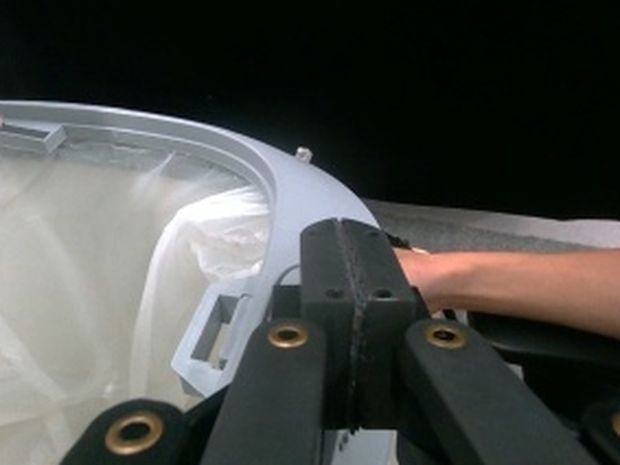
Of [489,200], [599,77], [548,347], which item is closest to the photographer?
[548,347]

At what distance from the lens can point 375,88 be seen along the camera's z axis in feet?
3.463

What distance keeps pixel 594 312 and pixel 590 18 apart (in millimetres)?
768

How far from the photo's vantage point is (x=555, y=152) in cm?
105.2

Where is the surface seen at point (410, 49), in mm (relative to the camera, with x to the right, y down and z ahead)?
(208, -380, 992)

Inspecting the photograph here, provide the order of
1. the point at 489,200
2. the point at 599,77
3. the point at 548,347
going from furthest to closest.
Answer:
the point at 489,200
the point at 599,77
the point at 548,347

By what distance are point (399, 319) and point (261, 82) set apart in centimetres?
110.0

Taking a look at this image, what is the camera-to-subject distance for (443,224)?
1181 mm

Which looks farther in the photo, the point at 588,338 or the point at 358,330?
the point at 588,338

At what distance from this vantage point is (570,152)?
1047 mm

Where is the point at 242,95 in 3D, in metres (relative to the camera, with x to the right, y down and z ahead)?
(-0.165, -0.331, 1.142)

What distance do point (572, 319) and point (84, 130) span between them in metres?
0.357

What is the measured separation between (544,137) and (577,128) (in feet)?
0.209

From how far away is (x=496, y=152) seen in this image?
1.077 meters

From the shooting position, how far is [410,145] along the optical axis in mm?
1116

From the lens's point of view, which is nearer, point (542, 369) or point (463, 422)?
point (463, 422)

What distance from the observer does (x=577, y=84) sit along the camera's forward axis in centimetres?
96.3

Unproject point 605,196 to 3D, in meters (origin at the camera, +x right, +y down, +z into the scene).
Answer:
(0.673, -0.083, 1.101)

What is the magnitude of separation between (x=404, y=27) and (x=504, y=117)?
28.8 centimetres

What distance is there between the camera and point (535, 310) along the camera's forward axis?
0.369 metres

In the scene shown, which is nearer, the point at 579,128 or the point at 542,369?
the point at 542,369

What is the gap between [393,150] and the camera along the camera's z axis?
113.3cm

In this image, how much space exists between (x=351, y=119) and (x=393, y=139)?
10.8 centimetres
